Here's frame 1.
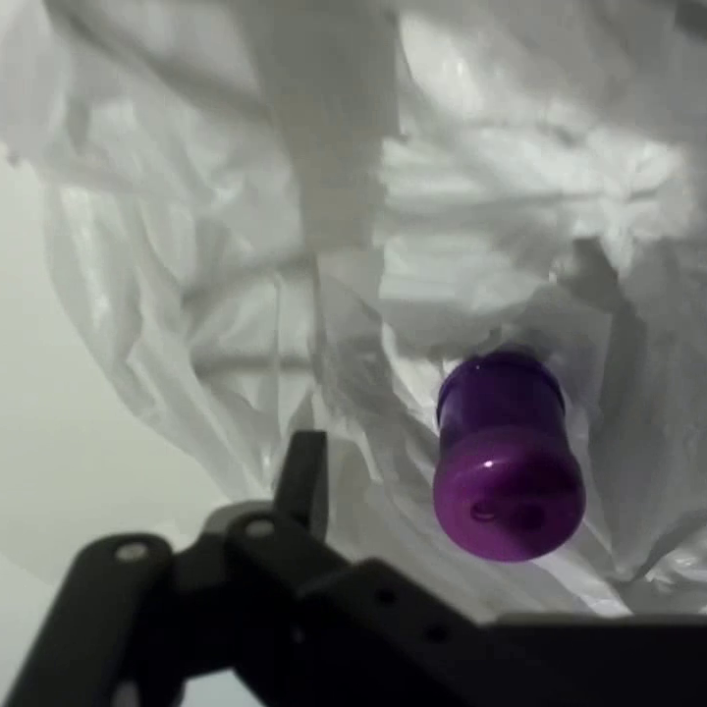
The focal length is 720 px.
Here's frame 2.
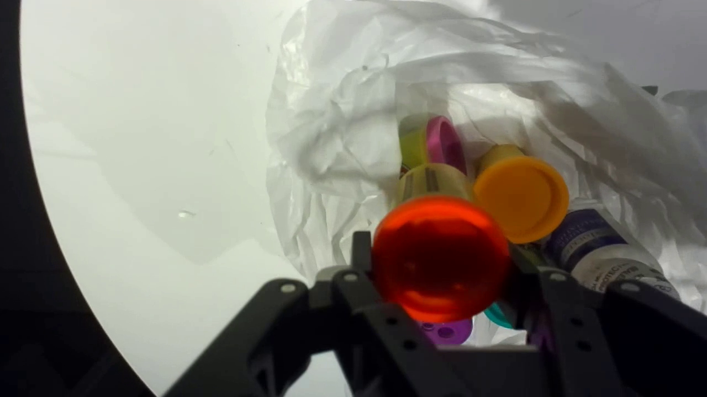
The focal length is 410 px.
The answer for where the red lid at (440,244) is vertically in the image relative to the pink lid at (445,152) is down.
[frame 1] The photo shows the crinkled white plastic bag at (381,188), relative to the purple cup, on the left.
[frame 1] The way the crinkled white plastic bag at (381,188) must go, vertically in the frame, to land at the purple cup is down.
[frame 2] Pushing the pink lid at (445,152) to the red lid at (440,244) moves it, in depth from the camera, closer
